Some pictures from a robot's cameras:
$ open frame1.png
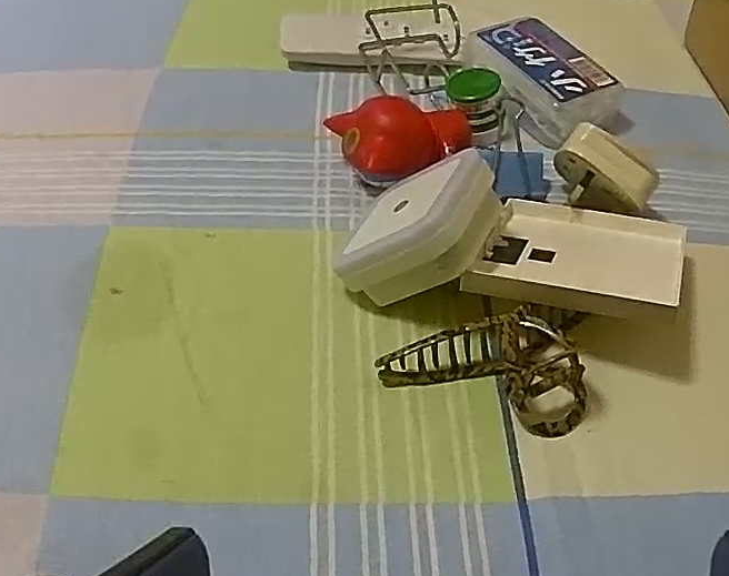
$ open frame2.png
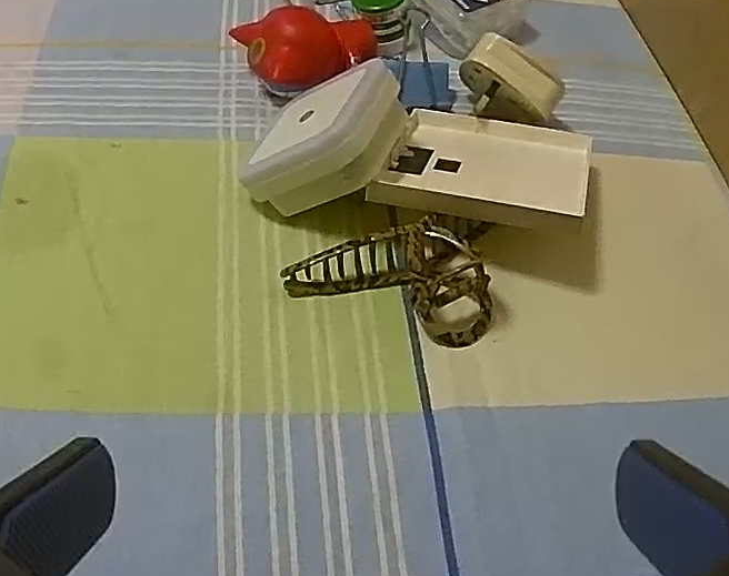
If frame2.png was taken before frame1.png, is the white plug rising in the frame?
no
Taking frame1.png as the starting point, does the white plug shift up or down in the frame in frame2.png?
up
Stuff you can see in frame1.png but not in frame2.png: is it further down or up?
up
